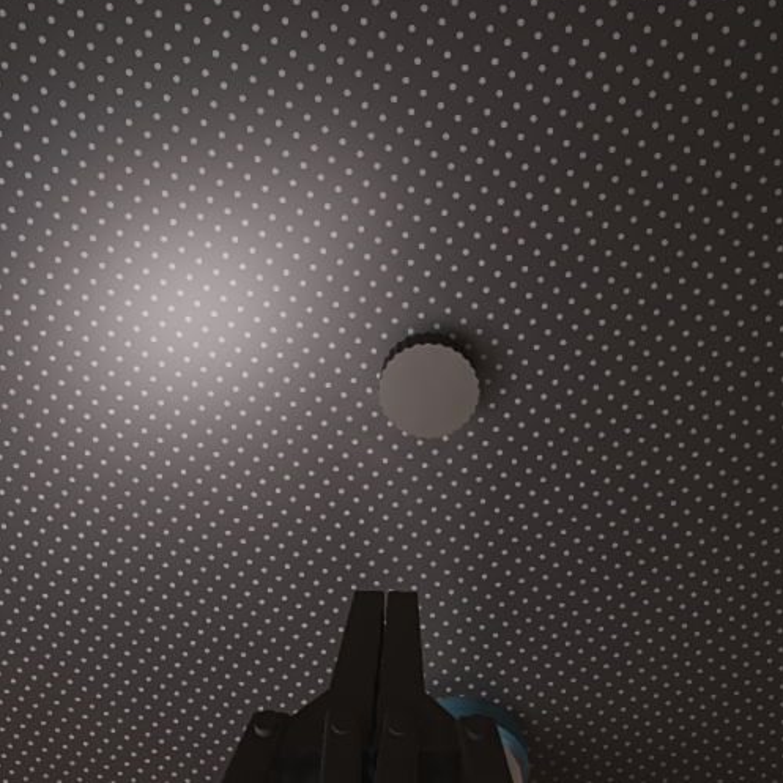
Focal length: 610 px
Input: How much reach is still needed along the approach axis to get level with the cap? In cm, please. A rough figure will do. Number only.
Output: 17
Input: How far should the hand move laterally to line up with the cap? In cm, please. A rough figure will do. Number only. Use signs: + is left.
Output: -1
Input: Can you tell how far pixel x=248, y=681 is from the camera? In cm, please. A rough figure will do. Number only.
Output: 41
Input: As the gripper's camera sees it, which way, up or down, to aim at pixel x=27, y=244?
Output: up
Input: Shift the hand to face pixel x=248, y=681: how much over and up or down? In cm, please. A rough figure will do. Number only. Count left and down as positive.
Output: (11, 22)
